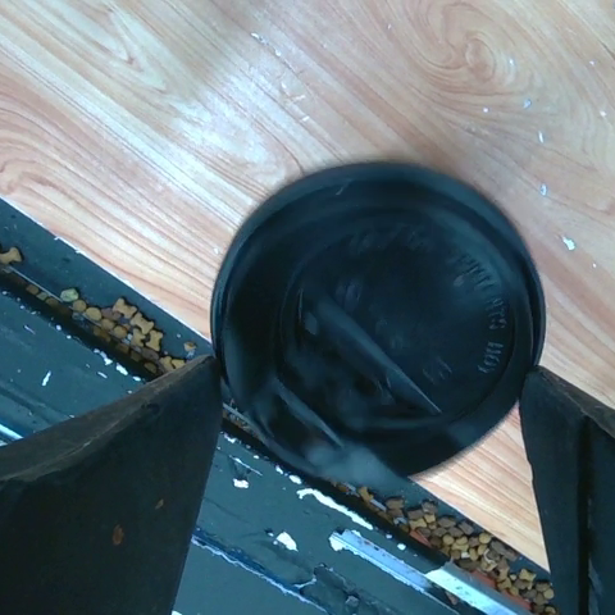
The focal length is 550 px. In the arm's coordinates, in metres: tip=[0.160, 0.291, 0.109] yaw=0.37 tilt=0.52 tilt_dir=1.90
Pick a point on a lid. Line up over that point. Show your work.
Lid: at (379, 300)
Spot straight below the gripper: (369, 370)
Offset right in the picture ≈ 0.003 m
Offset up in the picture ≈ 0.022 m
Picture right, in the arm's axes = (cos(yaw), sin(yaw)) = (cos(0.37), sin(0.37)) = (0.932, 0.362)
Picture up, in the arm's axes = (-sin(yaw), cos(yaw)) = (-0.362, 0.932)
Move = offset right × picture right + offset up × picture up = 0.003 × (0.932, 0.362) + 0.022 × (-0.362, 0.932) = (-0.005, 0.022) m
New position = tip + move = (0.160, 0.291) + (-0.005, 0.022) = (0.155, 0.313) m
Distance to move = √((-0.005)² + 0.022²) = 0.023 m
Already lined up (within 0.02 m)? 0.023 ≥ 0.02, so no
